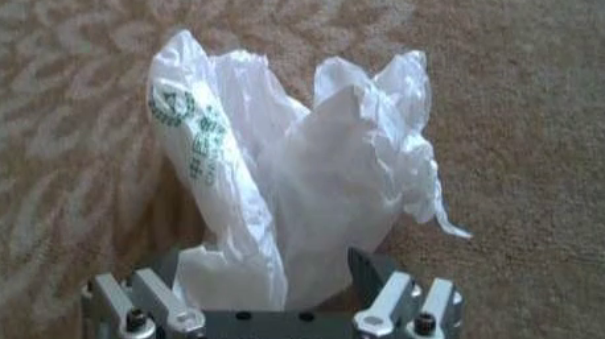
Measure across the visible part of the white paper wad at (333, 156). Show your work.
Actual size ≈ 16.2 cm
Endpoints: (180, 178), (428, 143)
Size in the image = √((428 − 180)² + (178 − 143)²) = 250 px
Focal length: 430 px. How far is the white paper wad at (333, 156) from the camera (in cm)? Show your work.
Depth = focal length × actual size ÷ size in the image = 430 × 16.2 ÷ 250 = 27.9 cm
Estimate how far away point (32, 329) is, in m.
0.324
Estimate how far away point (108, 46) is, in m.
0.428
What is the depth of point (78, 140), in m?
0.388
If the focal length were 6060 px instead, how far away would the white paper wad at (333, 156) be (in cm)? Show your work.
Depth = focal length × actual size ÷ size in the image = 6060 × 16.2 ÷ 250 = 392.7 cm
